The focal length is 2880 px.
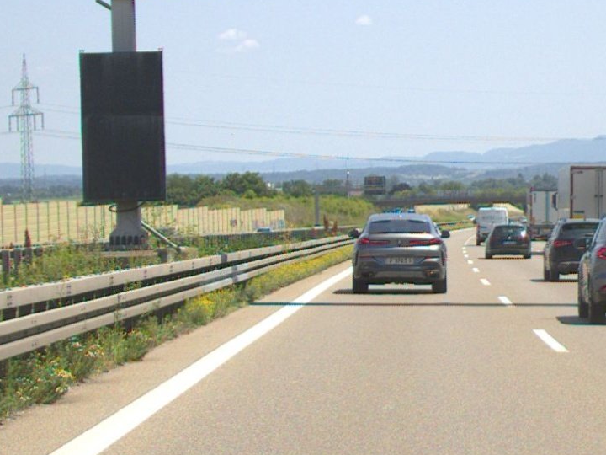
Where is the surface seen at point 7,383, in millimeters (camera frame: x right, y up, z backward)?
(-2241, -1178, -22044)

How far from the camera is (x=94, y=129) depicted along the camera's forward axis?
2059 inches

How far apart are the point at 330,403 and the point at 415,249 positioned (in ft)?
114

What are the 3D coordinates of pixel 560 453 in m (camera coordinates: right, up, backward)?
(1.64, -1.43, -18.31)

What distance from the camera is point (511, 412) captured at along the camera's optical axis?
22.1 m

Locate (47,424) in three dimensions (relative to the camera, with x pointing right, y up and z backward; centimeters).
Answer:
(-181, -139, -2060)

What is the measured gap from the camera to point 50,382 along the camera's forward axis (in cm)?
2365

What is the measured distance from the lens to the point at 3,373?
72.0ft

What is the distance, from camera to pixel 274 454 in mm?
18190

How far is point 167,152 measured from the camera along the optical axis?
52991 millimetres

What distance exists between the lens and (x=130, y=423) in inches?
816

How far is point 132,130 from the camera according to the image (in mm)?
52976

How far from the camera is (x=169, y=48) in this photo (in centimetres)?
5290
